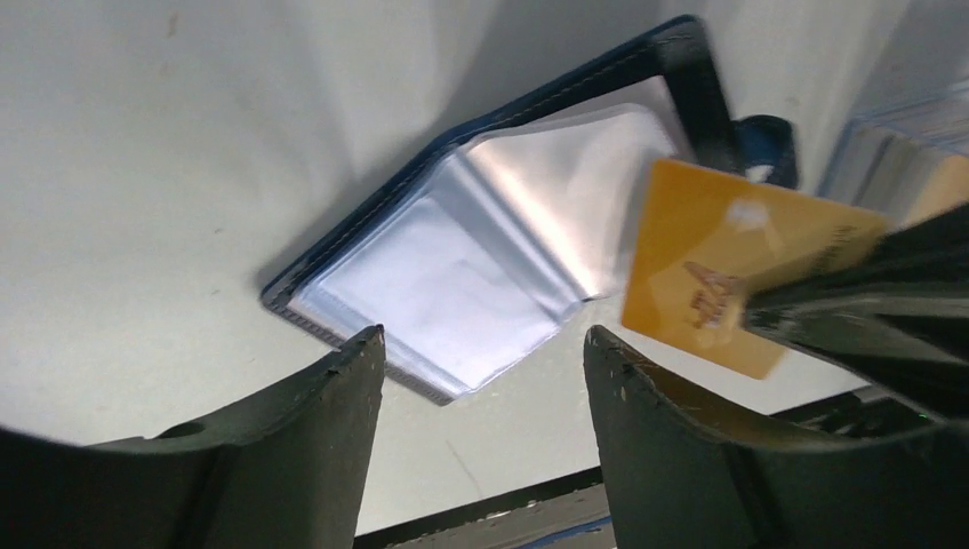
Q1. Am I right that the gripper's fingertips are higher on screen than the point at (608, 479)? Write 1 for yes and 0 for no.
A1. 1

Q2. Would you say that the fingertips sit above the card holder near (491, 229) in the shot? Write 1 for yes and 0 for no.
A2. 0

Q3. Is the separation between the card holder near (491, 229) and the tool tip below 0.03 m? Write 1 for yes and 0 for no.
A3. 0

